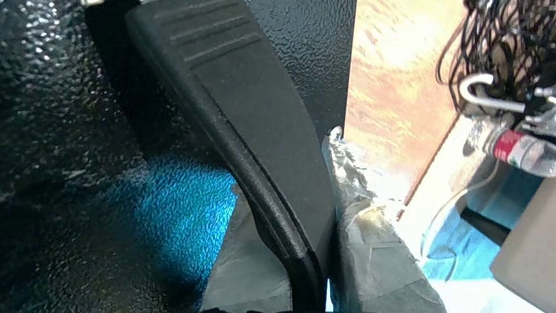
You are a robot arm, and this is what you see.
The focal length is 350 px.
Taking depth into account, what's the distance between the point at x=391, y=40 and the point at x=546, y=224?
I'd say 21in.
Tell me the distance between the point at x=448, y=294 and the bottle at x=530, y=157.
Close to 25in.
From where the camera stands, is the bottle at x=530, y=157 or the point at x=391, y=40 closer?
Going with the point at x=391, y=40.
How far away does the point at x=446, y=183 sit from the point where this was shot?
About 33in.
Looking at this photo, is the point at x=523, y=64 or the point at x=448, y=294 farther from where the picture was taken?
The point at x=448, y=294, it's more distant.
